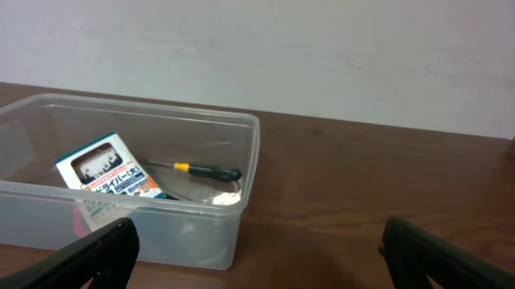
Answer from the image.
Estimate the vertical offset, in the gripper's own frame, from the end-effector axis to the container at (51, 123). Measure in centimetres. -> down by 5.3 cm
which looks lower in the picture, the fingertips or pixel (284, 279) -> pixel (284, 279)
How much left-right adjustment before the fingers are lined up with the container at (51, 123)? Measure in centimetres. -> left by 28.7 cm
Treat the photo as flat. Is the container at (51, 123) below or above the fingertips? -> above
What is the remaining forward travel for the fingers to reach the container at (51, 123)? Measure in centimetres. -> 26.6 cm
